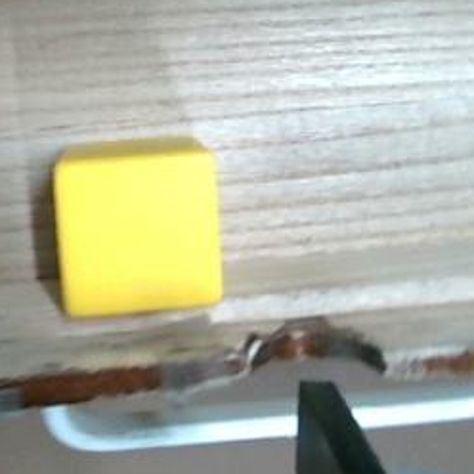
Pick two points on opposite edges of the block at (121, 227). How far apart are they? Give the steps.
True size ~ 5.2 cm
Opposite edges: (53, 233), (221, 220)
Size in the image = sqrt((221 - 53)**2 + (233 - 220)**2) = 169 px
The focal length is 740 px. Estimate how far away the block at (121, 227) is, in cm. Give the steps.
Distance = focal length * true size / size in the image = 740 * 5.2 / 169 = 22.8 cm
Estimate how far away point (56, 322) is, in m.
0.24
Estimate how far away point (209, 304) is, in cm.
23.1
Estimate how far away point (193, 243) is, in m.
0.23
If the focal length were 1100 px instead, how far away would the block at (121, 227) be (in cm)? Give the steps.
Distance = focal length * true size / size in the image = 1100 * 5.2 / 169 = 33.8 cm
